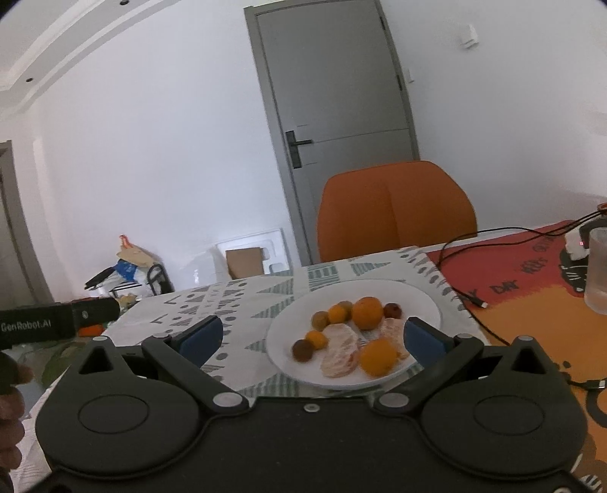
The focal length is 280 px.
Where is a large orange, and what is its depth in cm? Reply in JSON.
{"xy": [367, 310], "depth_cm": 34.4}
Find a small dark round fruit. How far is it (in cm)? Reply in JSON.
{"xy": [302, 350], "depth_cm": 32.1}
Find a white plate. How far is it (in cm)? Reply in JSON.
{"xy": [291, 324], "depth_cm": 36.9}
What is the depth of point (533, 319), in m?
0.28
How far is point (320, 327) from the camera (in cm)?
36.8
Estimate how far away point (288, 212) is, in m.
1.80
